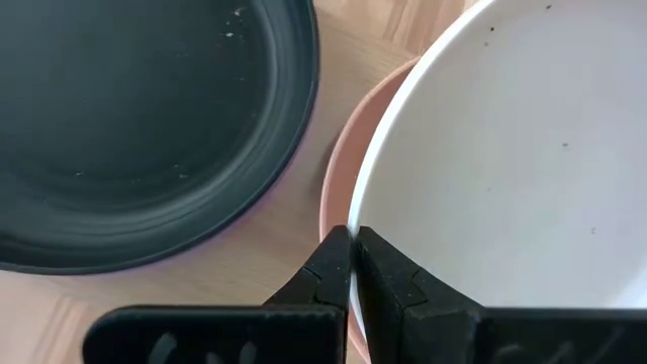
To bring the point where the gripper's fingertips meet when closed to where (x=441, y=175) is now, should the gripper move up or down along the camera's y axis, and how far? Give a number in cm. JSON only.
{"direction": "up", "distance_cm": 2.2}

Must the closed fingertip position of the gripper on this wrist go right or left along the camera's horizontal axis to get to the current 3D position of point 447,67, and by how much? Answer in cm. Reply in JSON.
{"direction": "right", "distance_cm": 2.7}

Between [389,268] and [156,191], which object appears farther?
[156,191]

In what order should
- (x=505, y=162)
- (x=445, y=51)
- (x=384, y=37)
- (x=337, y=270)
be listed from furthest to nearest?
(x=384, y=37) > (x=505, y=162) > (x=445, y=51) > (x=337, y=270)

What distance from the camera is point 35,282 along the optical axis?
0.164m

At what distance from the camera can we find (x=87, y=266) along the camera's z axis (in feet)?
0.433

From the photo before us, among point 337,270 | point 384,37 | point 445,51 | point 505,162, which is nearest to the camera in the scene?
point 337,270

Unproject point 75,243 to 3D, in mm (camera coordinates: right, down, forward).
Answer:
(-103, 24, 133)

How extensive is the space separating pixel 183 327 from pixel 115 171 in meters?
0.133

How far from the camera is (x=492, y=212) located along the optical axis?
13.3 centimetres

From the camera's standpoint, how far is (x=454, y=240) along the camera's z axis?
0.430 ft

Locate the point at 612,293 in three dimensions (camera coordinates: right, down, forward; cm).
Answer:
(13.3, 5.1, 15.1)

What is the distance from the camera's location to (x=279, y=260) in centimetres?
19.2

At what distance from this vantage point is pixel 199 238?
140 mm

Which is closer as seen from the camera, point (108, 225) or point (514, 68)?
point (514, 68)

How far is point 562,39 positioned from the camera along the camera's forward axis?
107 mm

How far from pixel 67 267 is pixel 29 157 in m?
0.049

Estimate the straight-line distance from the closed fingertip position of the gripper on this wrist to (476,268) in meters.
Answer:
0.064

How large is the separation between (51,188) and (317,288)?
0.439 ft

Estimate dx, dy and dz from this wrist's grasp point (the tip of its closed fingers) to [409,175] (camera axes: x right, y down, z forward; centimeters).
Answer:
(1.9, -2.2, 0.3)

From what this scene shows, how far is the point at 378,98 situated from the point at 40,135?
0.510 ft

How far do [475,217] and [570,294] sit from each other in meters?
0.066

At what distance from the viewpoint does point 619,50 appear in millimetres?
114

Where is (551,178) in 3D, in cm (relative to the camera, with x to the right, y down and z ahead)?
(9.2, -0.3, 13.2)

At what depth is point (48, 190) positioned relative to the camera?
5.27 inches

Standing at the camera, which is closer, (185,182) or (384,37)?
(185,182)
